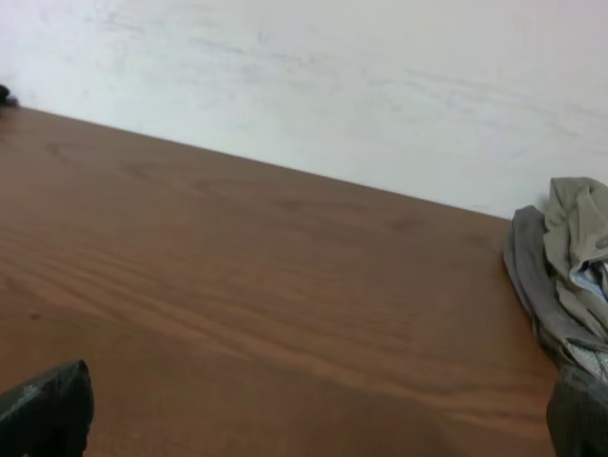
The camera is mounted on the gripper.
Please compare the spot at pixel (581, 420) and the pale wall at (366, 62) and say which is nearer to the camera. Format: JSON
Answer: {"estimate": "spot at pixel (581, 420)"}
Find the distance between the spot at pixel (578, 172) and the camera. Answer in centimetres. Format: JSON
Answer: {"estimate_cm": 54.2}
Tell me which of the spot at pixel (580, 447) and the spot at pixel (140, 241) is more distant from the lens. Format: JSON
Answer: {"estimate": "spot at pixel (140, 241)"}
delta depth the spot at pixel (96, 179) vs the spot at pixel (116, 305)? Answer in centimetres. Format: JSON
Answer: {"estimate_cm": 17.4}
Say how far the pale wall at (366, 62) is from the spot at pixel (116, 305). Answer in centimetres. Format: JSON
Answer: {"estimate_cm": 38.5}
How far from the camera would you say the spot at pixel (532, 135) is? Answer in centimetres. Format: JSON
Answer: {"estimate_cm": 53.8}
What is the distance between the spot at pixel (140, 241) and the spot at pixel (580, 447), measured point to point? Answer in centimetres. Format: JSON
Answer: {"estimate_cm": 41.2}
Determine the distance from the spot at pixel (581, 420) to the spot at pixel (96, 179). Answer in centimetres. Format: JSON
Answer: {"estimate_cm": 54.4}
